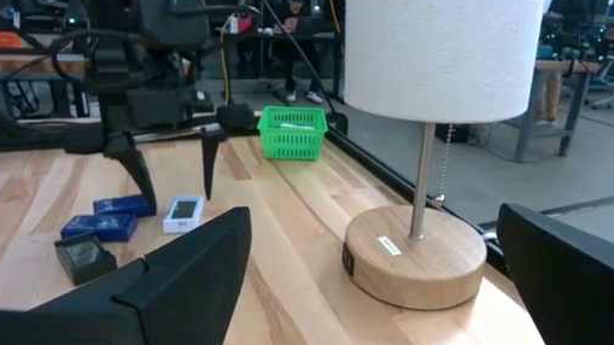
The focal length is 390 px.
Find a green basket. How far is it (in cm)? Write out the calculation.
Location: (290, 144)
Opposite edges: (260, 132), (323, 134)
Apparent size = sqrt((323 - 260)^2 + (134 - 132)^2) = 63 px
Real size ≈ 10.1 cm
Distance = focal length * real size / apparent size = 390 * 10.1 / 63 = 62.5 cm
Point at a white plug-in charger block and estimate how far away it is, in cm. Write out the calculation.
Location: (185, 215)
Opposite edges: (167, 215), (200, 215)
Apparent size = 200 - 167 = 33 px
Real size ≈ 3.7 cm
Distance = focal length * real size / apparent size = 390 * 3.7 / 33 = 43.7 cm
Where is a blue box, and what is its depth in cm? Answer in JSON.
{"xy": [112, 227], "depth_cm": 40.1}
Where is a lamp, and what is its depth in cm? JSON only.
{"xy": [444, 0], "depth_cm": 25.2}
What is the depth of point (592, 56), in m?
3.131
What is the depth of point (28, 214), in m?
0.442
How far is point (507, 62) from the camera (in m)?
0.271
